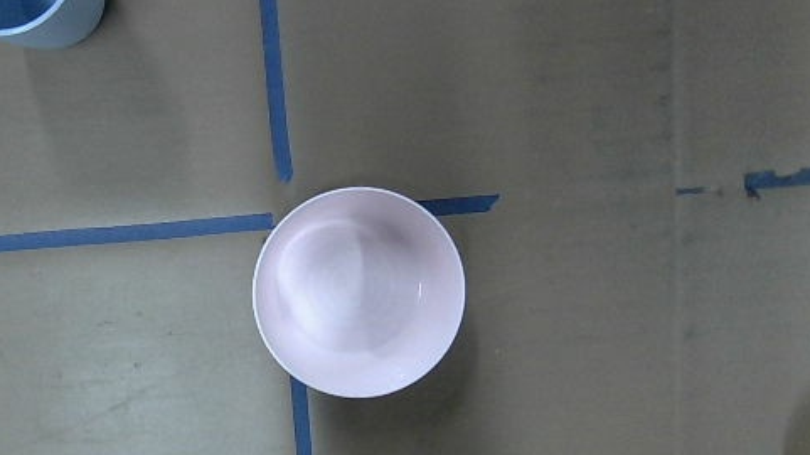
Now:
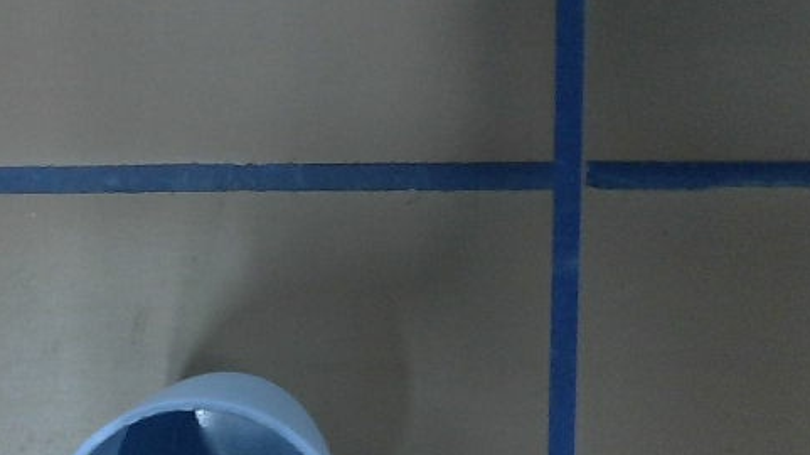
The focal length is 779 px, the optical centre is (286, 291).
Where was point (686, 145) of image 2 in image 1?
out of view
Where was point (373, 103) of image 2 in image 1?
out of view
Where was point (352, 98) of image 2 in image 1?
out of view
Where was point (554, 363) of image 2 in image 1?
out of view
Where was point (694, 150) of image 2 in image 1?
out of view
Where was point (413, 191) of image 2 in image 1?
out of view
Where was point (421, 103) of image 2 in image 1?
out of view
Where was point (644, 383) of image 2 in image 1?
out of view
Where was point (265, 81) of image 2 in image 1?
out of view
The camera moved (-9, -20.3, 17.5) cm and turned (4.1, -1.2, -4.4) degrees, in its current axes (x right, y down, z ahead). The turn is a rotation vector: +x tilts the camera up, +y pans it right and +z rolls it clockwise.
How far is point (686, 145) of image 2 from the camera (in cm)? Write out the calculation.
Match in image 1: out of view, so can't triangulate
Depth ≈ 27.8 cm
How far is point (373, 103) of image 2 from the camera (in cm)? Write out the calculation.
Match in image 1: out of view, so can't triangulate
Depth ≈ 28.0 cm
